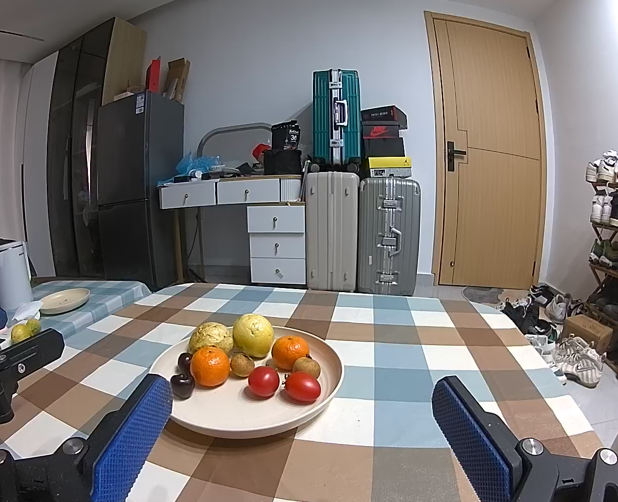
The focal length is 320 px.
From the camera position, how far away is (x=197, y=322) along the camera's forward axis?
0.493 m

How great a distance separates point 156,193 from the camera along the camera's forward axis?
6.938ft

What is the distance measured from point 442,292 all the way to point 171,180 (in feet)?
6.976

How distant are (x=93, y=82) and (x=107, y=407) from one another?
2935mm

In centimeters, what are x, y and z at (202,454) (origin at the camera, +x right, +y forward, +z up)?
(-8.8, 20.9, -16.5)

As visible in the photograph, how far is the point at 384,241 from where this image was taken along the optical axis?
1908 mm

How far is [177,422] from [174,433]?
0.84 inches

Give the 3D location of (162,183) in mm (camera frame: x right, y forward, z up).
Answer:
(-1045, 2084, 511)

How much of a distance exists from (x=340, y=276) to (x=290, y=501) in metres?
1.844

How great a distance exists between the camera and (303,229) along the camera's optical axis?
6.493 feet

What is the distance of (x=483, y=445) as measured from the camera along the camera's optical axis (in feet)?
0.210

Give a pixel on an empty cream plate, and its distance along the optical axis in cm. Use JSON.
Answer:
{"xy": [64, 300], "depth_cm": 78.2}

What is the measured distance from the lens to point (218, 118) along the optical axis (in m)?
2.411

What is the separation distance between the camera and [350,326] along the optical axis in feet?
1.580

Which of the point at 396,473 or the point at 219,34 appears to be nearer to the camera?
the point at 396,473

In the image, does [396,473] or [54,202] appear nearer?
[396,473]

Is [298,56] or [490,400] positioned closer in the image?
[490,400]

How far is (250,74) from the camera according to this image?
2.306 meters
